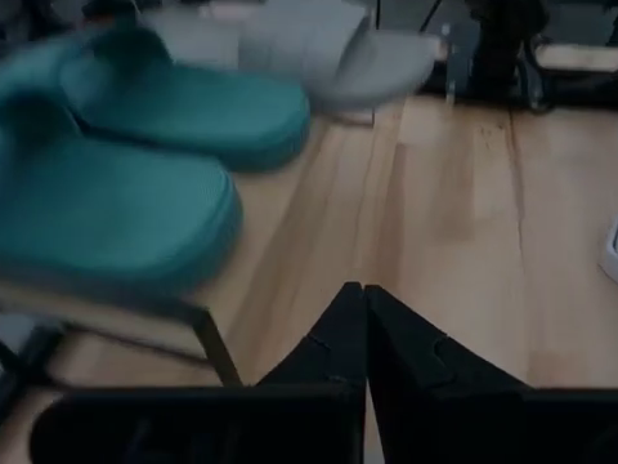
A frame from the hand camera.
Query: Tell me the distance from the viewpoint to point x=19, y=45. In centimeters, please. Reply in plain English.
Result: The estimated depth of point x=19, y=45 from the camera is 259.2 cm.
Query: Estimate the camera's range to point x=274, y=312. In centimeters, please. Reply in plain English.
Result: The depth of point x=274, y=312 is 37.3 cm.
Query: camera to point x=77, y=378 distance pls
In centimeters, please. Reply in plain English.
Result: In this image, the depth of point x=77, y=378 is roughly 34.9 cm.
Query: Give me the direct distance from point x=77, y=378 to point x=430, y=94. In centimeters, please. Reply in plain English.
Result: The distance separating point x=77, y=378 and point x=430, y=94 is roughly 54.3 cm.
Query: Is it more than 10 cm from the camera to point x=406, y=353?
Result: No.
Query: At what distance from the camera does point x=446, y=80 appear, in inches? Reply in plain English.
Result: Point x=446, y=80 appears at a camera distance of 22.8 in.
